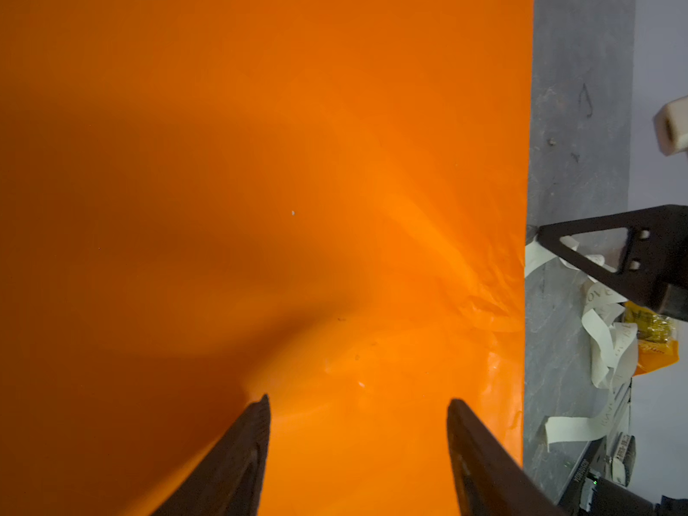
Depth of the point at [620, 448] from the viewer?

0.476 m.

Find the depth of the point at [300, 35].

0.106 m.

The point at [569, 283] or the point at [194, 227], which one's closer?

The point at [194, 227].

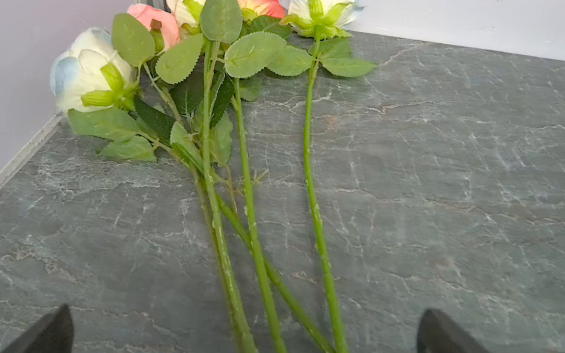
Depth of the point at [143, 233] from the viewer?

0.224 m.

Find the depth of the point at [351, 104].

0.321 m.

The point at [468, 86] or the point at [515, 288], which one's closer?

The point at [515, 288].

